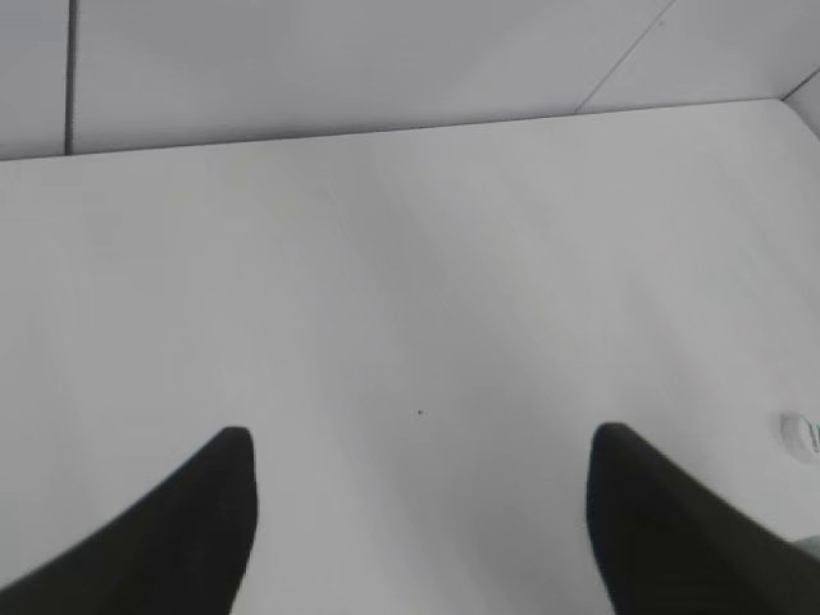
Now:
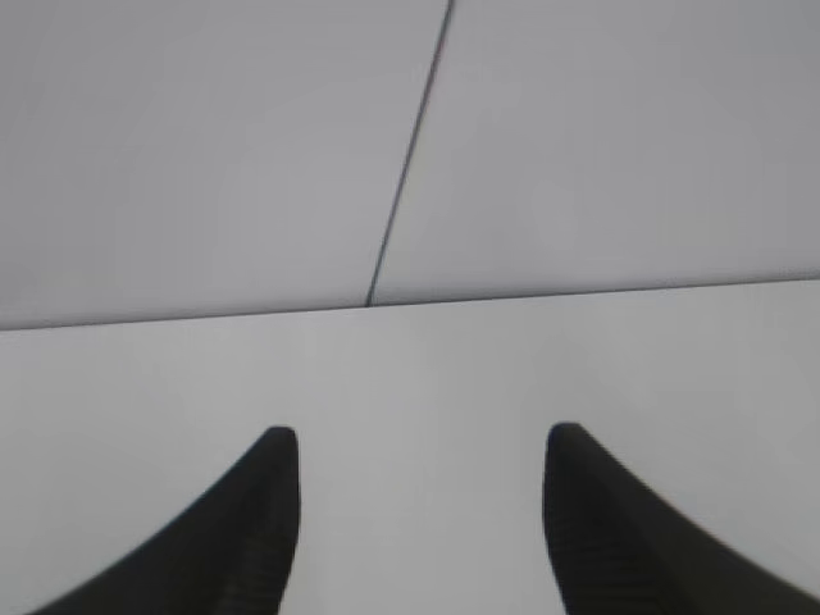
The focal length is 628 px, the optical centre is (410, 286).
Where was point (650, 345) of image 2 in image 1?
[430, 187]
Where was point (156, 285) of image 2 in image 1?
out of view
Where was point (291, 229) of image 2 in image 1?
out of view
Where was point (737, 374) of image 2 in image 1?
[512, 211]
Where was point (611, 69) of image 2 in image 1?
out of view
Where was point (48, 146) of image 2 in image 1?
out of view
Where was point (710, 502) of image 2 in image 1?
[491, 335]
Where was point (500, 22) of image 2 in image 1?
out of view
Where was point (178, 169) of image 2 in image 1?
out of view
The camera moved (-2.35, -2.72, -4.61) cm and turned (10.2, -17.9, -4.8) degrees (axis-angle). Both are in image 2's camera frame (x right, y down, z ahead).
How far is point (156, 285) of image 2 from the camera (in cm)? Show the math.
Same point in image 1: out of view, so can't triangulate
Depth ≈ 36.0 cm
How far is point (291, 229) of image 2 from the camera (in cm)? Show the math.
Same point in image 1: out of view, so can't triangulate
Depth ≈ 35.2 cm
